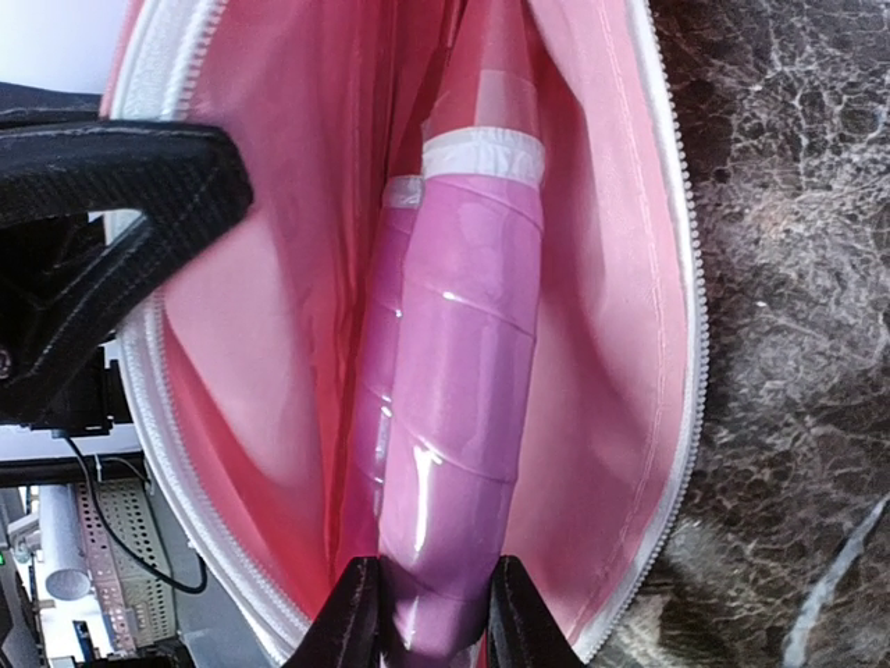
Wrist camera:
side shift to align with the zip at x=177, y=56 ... Left 3 centimetres.
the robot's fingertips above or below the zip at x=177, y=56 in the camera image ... Below.
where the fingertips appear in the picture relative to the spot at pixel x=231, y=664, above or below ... Above.
